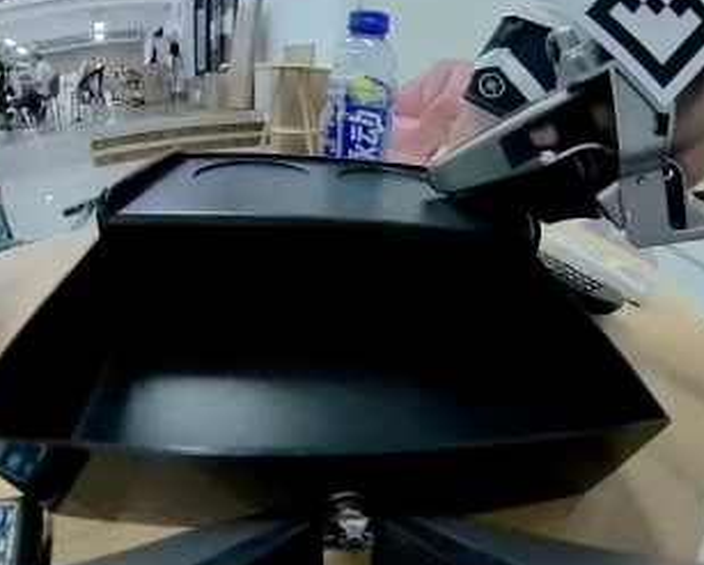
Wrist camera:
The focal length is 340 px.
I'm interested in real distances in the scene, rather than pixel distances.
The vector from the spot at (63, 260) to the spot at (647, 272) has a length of 66 centimeters.
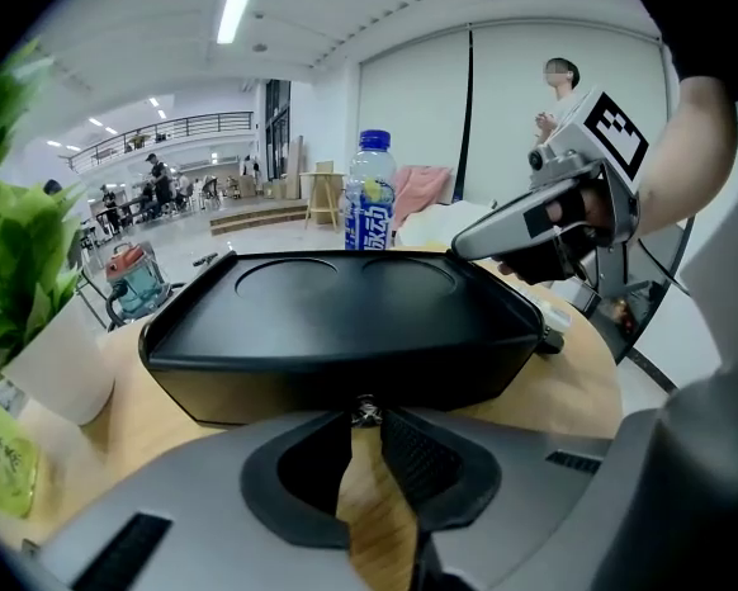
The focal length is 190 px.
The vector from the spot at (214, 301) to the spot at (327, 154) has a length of 377 centimeters.
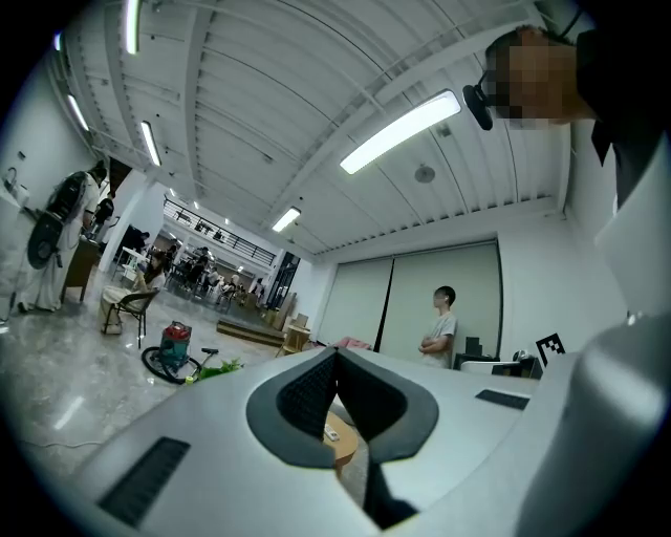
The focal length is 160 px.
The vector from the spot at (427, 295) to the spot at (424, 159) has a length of 187 centimeters.
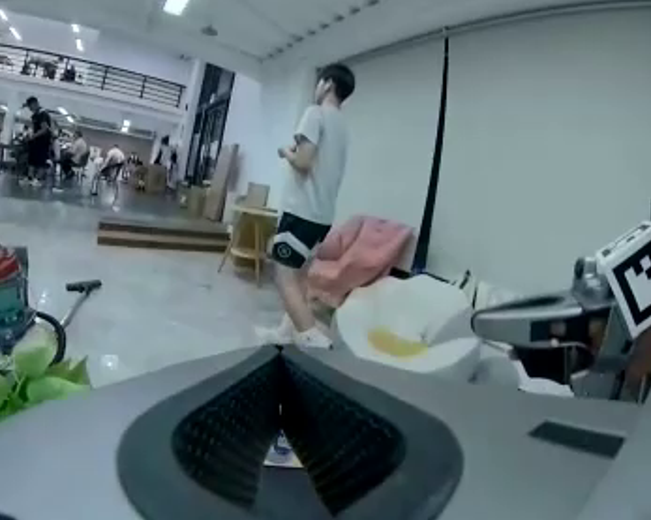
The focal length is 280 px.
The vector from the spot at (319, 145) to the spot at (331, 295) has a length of 108 centimeters.
